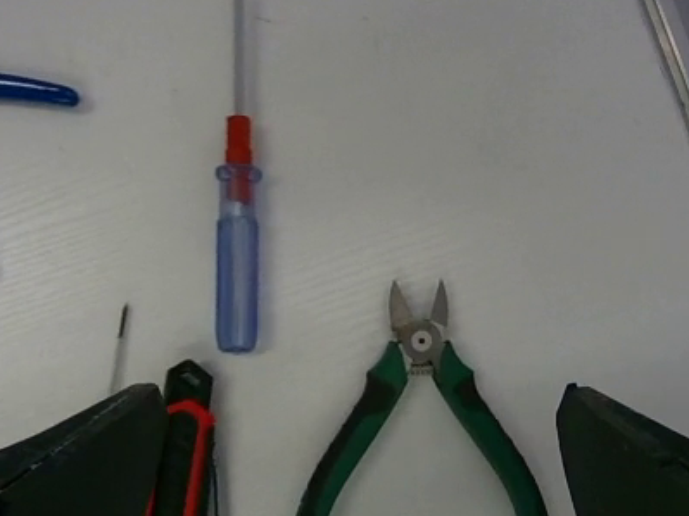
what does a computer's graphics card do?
it processes and renders the images that get shown on the screen.

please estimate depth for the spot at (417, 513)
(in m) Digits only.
0.300

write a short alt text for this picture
hand tools on a white table, seen between gripper fingers

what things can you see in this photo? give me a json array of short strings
["screwdriver with a clear blue handle and red collar", "cutting pliers with green and black handles", "black and red handled object", "thin metal pointed piece", "rounded dark blue object at the left edge", "metal-edged object in the top right corner", "two dark gripper fingers", "white tabletop"]

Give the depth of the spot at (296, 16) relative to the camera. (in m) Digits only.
0.319

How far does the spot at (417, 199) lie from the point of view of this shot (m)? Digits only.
0.316

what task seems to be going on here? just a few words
picking up or sorting hand tools

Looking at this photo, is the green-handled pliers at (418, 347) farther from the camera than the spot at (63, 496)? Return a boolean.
True

